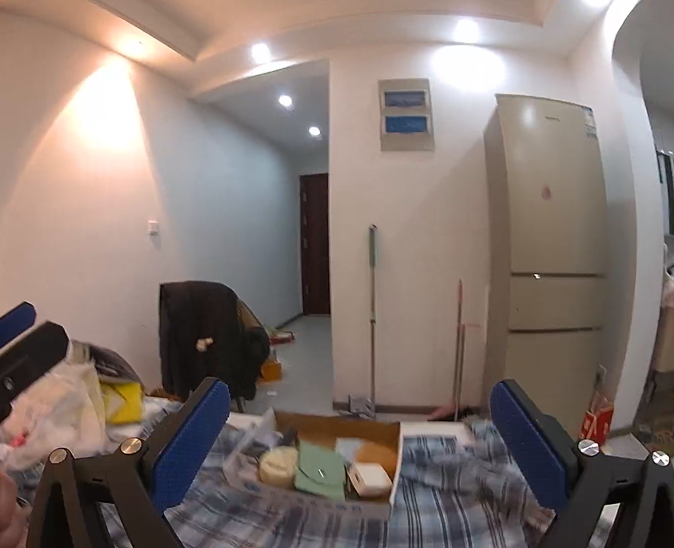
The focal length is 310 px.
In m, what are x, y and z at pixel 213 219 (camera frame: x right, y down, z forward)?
(-1.133, -0.504, 2.651)

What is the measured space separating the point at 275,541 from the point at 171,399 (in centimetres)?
173.0

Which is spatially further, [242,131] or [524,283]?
[242,131]

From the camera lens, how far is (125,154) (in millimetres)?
1576

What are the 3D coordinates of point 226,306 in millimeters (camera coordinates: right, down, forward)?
(-587, 167, 1562)

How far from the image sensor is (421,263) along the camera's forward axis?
1709 mm

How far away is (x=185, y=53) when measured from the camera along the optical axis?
1559 millimetres

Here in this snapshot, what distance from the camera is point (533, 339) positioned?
1.131 meters

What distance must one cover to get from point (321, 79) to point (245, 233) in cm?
177.6

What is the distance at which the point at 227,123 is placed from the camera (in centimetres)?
272.7

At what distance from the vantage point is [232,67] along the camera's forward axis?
1.862 meters

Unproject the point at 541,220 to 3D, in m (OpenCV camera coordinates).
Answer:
(0.854, -0.238, 1.081)

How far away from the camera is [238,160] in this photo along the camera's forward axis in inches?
118.26

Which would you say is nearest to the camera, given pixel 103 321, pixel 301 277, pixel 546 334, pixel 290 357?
pixel 546 334

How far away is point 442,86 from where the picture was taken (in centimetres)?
158.3

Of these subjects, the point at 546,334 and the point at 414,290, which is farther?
the point at 414,290

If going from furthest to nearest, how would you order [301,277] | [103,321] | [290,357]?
[301,277], [290,357], [103,321]

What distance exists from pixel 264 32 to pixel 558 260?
213.7 cm

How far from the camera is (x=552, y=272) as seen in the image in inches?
42.67

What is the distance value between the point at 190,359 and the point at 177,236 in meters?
1.107

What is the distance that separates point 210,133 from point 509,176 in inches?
98.90

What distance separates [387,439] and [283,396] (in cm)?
182.3

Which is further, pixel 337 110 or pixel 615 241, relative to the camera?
pixel 337 110
